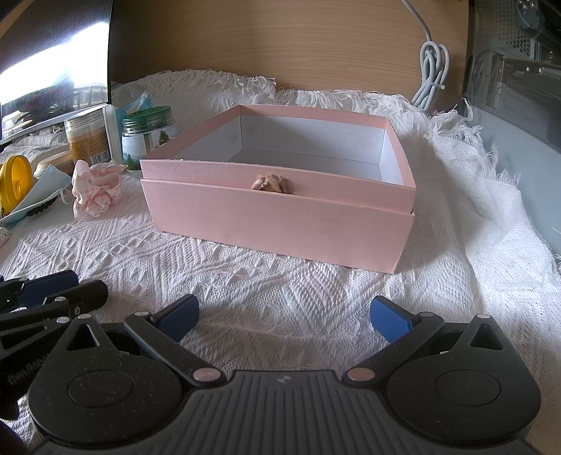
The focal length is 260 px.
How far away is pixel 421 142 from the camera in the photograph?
0.300 metres

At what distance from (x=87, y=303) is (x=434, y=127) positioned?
0.341m

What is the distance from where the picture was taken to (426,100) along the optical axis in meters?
0.302

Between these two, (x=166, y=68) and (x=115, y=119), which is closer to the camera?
(x=115, y=119)

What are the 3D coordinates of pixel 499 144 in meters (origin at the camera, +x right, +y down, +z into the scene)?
(0.201, -0.085, 0.171)

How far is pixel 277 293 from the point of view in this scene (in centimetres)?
16.0

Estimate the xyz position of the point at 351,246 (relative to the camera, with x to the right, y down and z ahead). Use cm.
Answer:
(4.4, 0.7, 16.7)

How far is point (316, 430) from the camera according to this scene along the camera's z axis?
39 mm

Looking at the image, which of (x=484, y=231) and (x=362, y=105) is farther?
(x=362, y=105)

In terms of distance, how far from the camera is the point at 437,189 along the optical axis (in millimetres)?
250

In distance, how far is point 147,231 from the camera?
0.684 feet

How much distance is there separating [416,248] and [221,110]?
0.342 m

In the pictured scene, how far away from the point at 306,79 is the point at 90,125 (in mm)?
331

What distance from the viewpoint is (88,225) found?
0.215m

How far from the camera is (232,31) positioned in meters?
0.336

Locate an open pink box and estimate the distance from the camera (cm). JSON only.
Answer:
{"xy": [281, 224], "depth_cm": 17.1}

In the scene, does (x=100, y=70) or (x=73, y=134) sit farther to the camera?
(x=100, y=70)

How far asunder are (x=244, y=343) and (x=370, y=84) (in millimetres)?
394

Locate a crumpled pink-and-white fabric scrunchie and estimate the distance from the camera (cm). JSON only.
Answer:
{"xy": [96, 191], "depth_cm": 20.7}
